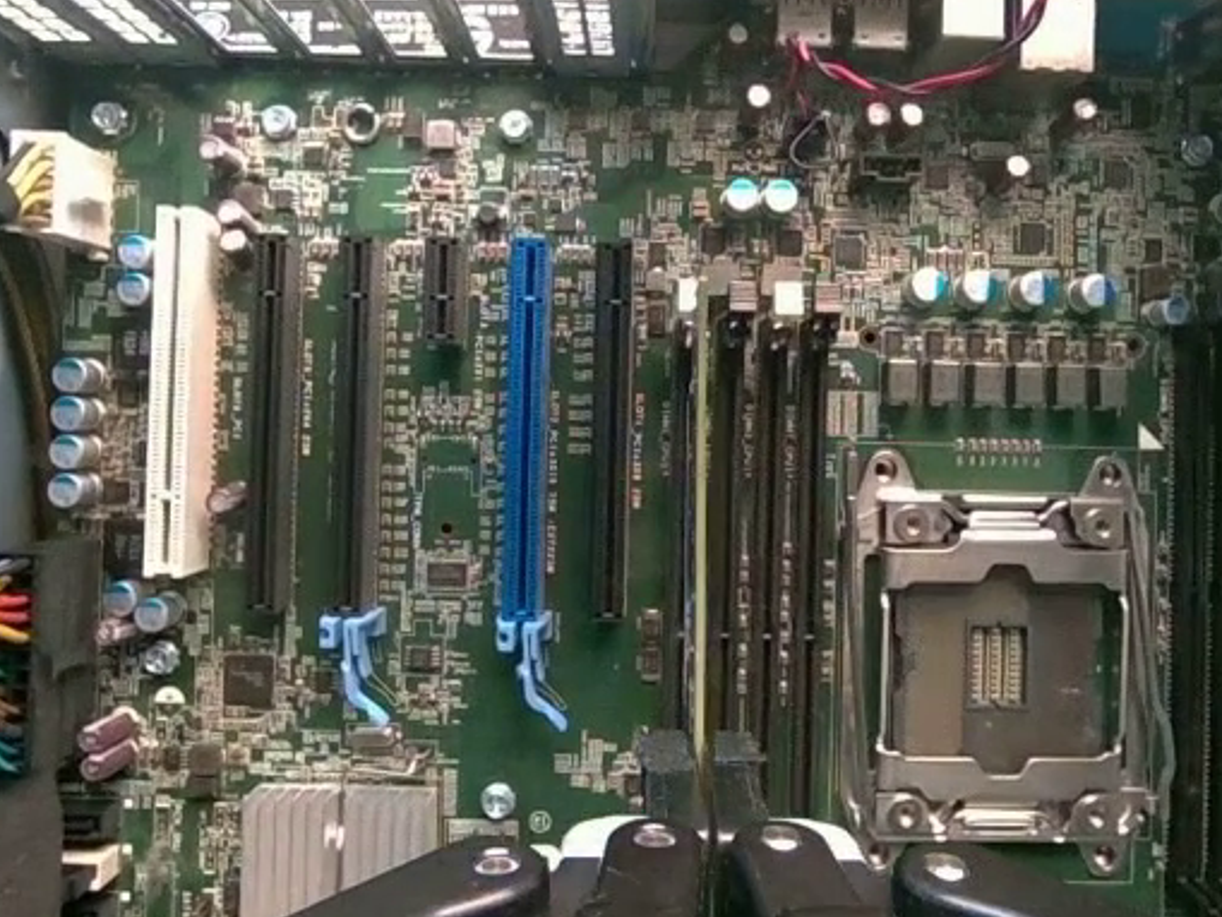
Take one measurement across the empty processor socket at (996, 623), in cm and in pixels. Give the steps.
Physical size ≈ 8.3 cm
Endpoints: (996, 495), (996, 838)
Apparent size = 838 - 495 = 343 px
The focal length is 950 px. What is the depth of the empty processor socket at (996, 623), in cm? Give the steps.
Distance = focal length * physical size / apparent size = 950 * 8.3 / 343 = 23.0 cm
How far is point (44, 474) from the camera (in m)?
0.229
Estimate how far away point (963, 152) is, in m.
0.236
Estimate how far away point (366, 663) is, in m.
0.219
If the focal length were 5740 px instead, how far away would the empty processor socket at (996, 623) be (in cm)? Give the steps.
Distance = focal length * physical size / apparent size = 5740 * 8.3 / 343 = 138.9 cm
